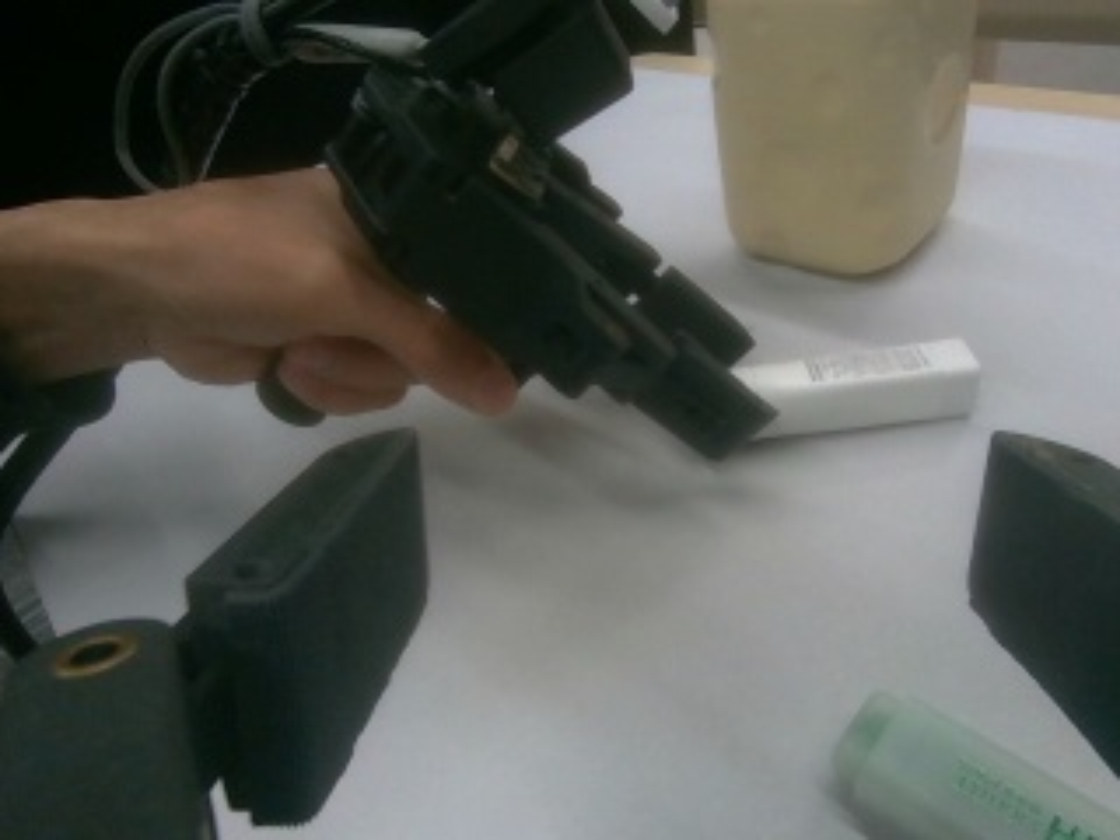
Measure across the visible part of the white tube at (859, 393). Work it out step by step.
Real size ≈ 2.4 cm
Opposite edges: (855, 351), (863, 424)
Apparent size = √((863 - 855)² + (424 - 351)²) = 73 px
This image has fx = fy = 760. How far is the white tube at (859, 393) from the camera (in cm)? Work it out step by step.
Depth = focal length · real size / apparent size = 760 · 2.4 / 73 = 25.0 cm
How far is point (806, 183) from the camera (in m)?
0.299
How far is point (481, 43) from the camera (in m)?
0.166
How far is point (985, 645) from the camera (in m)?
0.186
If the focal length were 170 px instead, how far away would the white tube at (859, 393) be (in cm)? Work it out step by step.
Depth = focal length · real size / apparent size = 170 · 2.4 / 73 = 5.6 cm
